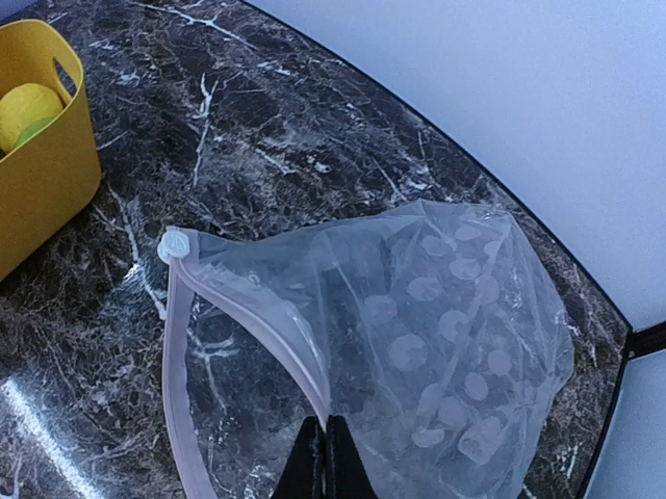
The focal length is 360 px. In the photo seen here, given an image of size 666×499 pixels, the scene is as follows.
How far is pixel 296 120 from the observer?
1.223 ft

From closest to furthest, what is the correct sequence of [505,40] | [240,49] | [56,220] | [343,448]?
[343,448] < [56,220] < [505,40] < [240,49]

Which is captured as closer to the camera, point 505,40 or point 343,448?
point 343,448

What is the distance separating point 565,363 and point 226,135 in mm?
433

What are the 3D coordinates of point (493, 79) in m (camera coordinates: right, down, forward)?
(0.202, -0.202, 0.356)

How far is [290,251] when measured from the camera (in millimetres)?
294

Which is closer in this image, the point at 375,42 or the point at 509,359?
the point at 509,359

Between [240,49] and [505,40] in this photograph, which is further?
[240,49]

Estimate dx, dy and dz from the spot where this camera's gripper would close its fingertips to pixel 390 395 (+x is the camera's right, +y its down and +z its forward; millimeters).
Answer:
(52, 61, 164)

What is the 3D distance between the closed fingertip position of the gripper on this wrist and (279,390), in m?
0.169

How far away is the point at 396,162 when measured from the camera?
0.379 meters

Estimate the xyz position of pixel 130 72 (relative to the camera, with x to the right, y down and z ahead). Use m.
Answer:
(-0.236, -0.219, 0.357)

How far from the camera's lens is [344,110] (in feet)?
1.308

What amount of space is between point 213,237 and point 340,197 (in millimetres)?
127

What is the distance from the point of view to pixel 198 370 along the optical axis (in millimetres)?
243

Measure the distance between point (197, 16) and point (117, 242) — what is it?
38.3 centimetres

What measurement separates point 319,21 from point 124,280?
1.454ft

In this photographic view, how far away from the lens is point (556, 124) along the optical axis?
336 mm

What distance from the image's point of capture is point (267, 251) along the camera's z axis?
29.3 centimetres

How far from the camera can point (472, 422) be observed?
0.847 ft

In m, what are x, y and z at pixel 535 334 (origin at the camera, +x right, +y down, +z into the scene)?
(0.211, 0.083, 0.305)

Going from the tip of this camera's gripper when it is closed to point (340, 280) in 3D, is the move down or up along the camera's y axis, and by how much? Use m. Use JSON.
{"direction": "up", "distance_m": 0.028}

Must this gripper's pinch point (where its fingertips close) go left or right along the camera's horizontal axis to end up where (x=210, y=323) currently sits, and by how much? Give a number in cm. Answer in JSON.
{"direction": "left", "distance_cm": 8.7}

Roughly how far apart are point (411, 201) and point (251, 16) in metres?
0.379

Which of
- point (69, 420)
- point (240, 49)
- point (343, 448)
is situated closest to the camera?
point (343, 448)

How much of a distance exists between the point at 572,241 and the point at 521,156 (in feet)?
0.465

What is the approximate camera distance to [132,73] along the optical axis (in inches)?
14.01
